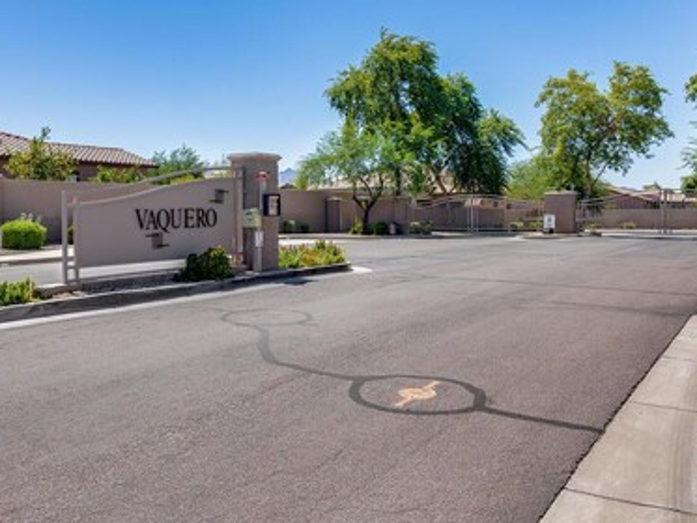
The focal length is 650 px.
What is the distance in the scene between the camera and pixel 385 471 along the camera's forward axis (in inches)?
169

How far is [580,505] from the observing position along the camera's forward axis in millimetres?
4009

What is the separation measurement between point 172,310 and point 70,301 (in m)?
1.62

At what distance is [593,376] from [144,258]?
8.35 meters

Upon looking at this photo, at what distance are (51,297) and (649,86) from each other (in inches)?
2170

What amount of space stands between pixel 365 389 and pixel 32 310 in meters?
6.05

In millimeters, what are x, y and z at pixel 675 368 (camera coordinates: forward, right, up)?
(7370, 3537, -1147)

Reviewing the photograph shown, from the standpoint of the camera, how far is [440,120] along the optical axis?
49279 millimetres

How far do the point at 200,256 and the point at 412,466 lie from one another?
30.8ft

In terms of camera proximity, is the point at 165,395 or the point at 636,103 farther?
the point at 636,103

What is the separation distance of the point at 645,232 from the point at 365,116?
70.0 feet

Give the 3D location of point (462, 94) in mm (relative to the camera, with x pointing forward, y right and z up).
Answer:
(54057, 9499, 14095)

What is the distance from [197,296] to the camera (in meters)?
11.8

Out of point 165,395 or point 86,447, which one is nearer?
point 86,447

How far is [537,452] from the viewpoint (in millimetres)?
4720

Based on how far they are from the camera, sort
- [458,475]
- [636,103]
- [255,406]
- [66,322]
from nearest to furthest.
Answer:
[458,475]
[255,406]
[66,322]
[636,103]

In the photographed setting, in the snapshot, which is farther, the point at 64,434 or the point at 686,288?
the point at 686,288

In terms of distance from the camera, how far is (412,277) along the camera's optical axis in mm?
15023

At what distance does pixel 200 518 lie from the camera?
3.64 m

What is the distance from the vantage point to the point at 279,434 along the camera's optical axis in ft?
16.1

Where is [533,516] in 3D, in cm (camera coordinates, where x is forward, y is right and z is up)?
(383, 103, -143)

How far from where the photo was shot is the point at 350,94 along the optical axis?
50.5m

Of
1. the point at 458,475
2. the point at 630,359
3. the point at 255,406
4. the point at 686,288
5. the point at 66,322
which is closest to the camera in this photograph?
the point at 458,475
